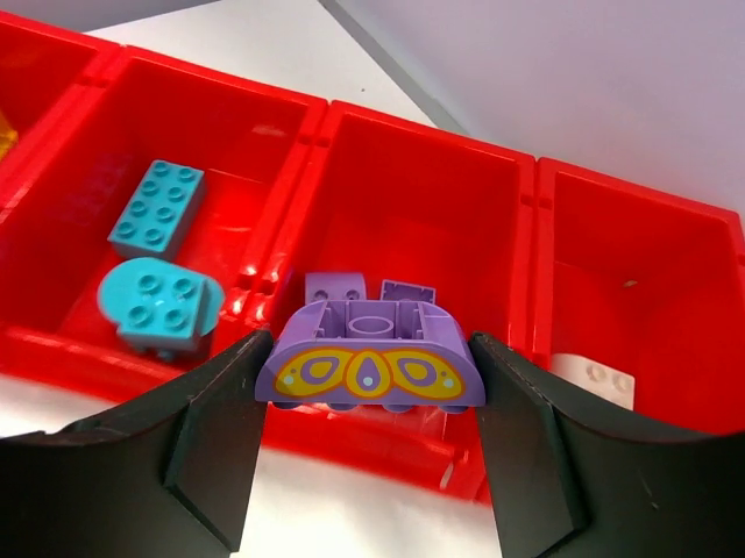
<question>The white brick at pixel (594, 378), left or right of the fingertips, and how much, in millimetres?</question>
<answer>right: 129 mm</answer>
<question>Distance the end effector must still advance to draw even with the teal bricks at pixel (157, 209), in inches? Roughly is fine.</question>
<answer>5 in</answer>
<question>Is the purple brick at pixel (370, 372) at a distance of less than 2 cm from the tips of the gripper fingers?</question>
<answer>no</answer>
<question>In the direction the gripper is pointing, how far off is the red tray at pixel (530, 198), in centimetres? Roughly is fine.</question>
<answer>11 cm</answer>
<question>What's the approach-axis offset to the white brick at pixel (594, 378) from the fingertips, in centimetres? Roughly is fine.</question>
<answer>5 cm</answer>
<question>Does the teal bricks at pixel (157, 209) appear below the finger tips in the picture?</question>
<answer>no</answer>
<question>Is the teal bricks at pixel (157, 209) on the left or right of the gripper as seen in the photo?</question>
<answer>left</answer>
